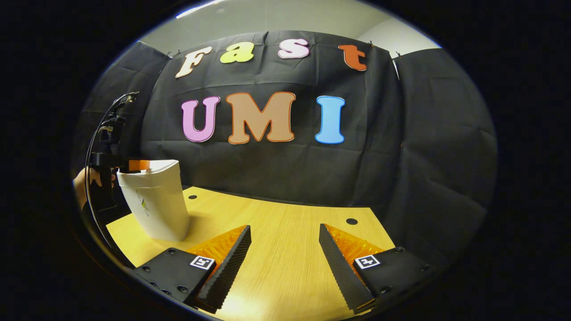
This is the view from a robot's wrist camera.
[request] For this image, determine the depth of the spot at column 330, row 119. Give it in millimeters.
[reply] 677
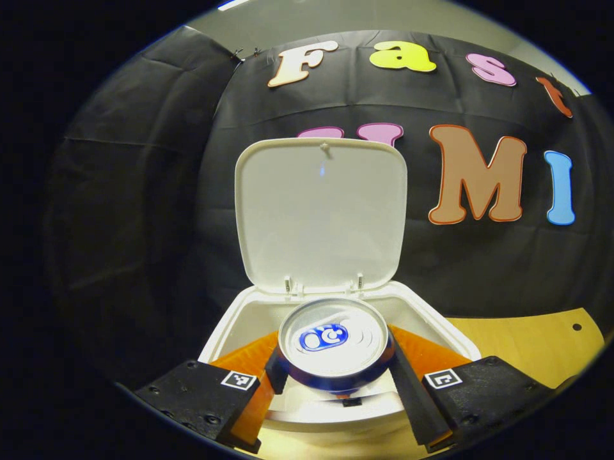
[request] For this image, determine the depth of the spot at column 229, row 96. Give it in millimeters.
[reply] 649
